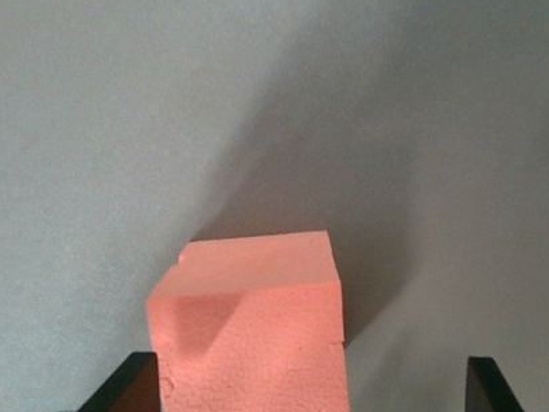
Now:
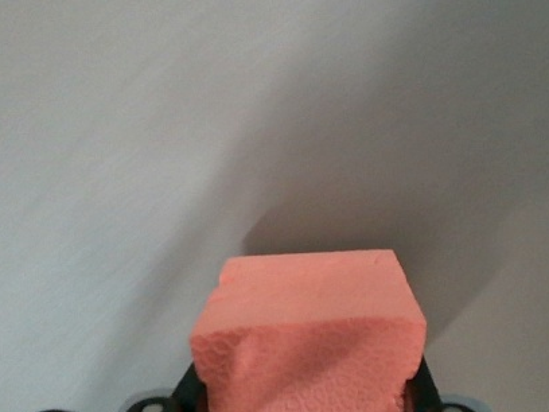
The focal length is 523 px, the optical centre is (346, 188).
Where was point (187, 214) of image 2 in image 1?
[80, 264]
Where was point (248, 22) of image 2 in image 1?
[121, 97]
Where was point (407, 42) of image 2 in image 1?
[261, 107]
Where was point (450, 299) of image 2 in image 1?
hidden
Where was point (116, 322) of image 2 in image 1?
[23, 362]
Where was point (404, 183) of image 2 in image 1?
[270, 227]
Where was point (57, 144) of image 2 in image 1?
out of view
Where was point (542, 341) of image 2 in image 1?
[409, 359]
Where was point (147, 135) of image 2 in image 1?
[39, 197]
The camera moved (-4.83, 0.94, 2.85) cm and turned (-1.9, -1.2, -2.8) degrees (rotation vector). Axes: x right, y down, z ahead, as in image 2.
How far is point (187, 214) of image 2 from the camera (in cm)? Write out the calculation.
In image 1: (80, 264)
Lens distortion: small
With the camera's turn undone = (80, 264) rotated by (1.9, 1.2, 2.8) degrees = (92, 233)
Shift in x = 92 - 187 = -95 px
Pixels from centre = 92 - 346 = -254 px
Depth = (focal length × move right - pixels from centre × move ahead) / shift = (523 × (-4.83) - (-254) × 2.85) / (-95) = (-2526.09 - (-723.9)) / (-95) = -1802.19 / (-95) = 19.0 cm
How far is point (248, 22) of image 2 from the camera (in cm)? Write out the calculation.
In image 1: (121, 97)
Lens distortion: small
With the camera's turn undone = (121, 97) rotated by (1.9, 1.2, 2.8) degrees = (138, 69)
Shift in x = 138 - 248 = -110 px
Pixels from centre = 138 - 346 = -208 px
Depth = (focal length × move right - pixels from centre × move ahead) / shift = (523 × (-4.83) - (-208) × 2.85) / (-110) = (-2526.09 - (-592.8)) / (-110) = -1933.29 / (-110) = 17.6 cm
